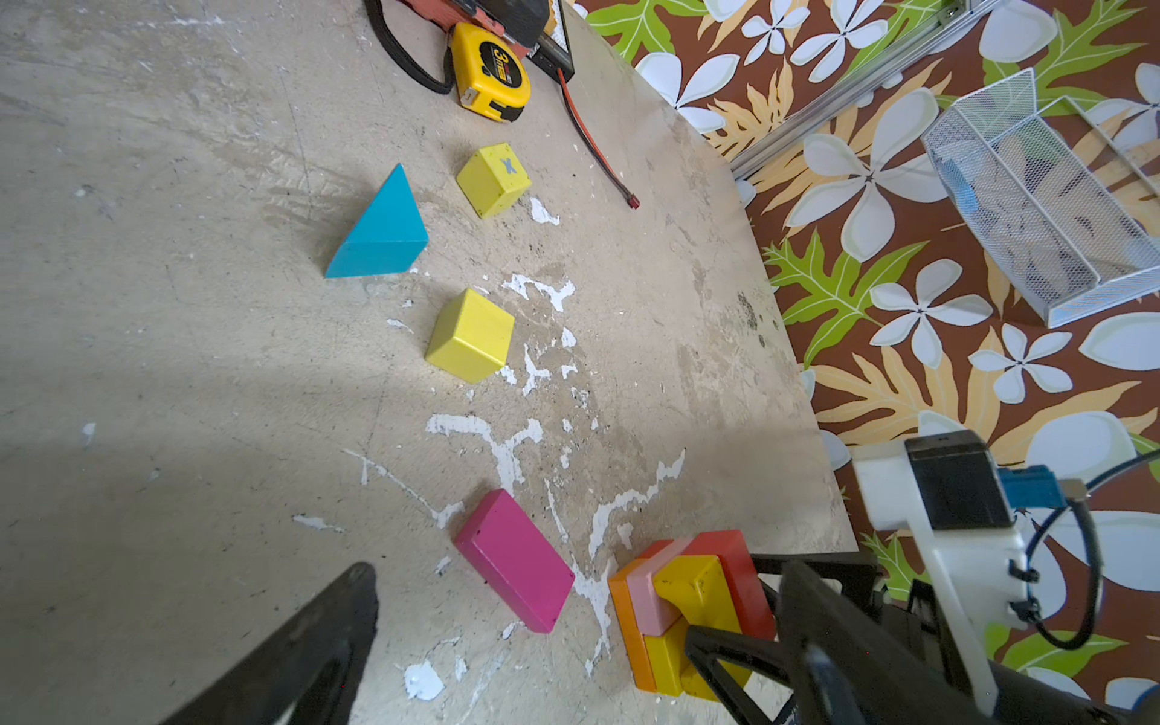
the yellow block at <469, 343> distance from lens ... 19.2cm
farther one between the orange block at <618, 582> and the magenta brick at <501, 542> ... the orange block
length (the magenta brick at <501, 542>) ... 6.4cm
